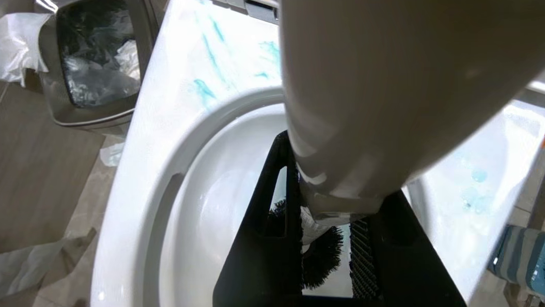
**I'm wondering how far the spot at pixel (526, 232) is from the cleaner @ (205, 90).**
61.3 cm

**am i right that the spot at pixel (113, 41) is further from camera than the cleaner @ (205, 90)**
yes

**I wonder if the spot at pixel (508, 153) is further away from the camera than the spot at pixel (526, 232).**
no

